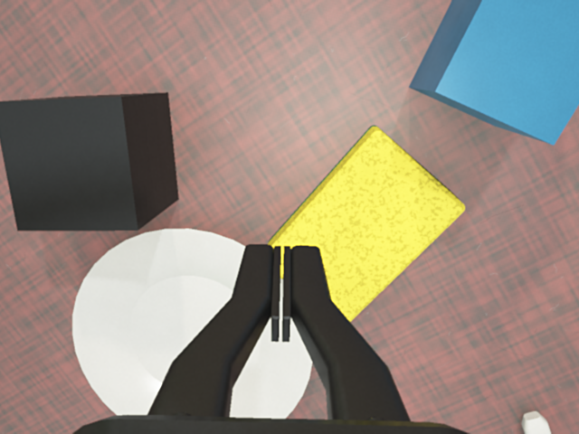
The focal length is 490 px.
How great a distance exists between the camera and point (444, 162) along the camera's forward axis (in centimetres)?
28.0

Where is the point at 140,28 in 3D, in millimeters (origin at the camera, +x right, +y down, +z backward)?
(-85, -107, -276)

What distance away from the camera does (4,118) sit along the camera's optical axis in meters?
0.231

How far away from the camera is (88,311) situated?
1.034 feet

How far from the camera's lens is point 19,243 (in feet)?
1.054

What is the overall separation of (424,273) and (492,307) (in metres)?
0.047

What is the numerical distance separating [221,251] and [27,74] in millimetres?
157

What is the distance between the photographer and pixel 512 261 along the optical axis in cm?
29.2

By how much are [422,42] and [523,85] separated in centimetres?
8.6

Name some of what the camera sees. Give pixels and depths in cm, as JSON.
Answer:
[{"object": "plate", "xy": [165, 314], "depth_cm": 32.0}, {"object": "cube", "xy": [88, 160], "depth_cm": 23.2}, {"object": "block", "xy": [521, 59], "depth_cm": 18.8}, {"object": "sponge", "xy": [370, 219], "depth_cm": 25.9}]

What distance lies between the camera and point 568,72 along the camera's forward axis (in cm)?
18.8

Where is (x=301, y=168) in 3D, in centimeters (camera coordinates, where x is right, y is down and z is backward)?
(0.7, -2.9, -28.9)

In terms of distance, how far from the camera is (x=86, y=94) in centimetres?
28.9

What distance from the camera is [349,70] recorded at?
0.271m

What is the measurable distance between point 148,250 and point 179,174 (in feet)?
0.166
